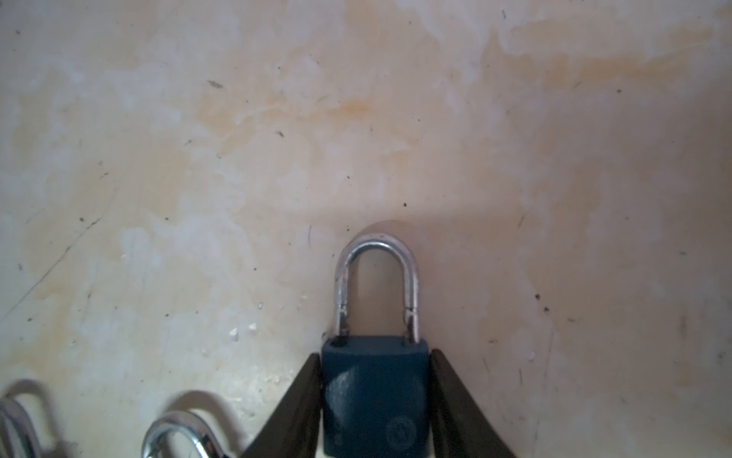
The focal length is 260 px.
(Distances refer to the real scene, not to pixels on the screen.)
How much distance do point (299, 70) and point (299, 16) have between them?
0.020m

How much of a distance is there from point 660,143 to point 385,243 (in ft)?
0.351

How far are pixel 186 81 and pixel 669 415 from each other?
0.220 metres

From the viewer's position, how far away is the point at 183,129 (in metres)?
0.105

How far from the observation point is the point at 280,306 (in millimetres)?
101

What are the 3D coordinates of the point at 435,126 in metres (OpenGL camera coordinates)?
(0.025, 0.035, -0.099)

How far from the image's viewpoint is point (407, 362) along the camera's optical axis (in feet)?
0.261

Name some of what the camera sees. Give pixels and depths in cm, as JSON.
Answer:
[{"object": "blue padlock", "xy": [374, 396], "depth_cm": 7.8}]

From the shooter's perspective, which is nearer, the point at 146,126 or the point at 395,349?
the point at 395,349

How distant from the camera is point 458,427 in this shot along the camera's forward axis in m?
0.061

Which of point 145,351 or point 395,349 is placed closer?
point 395,349

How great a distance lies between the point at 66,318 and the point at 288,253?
0.098m

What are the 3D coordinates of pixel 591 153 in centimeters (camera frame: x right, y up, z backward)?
(8.2, 2.5, -9.5)

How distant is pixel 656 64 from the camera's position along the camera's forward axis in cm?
9.5

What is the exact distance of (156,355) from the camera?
0.104 meters

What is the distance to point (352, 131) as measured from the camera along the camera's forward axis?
101 mm

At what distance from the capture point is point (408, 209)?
0.323 feet
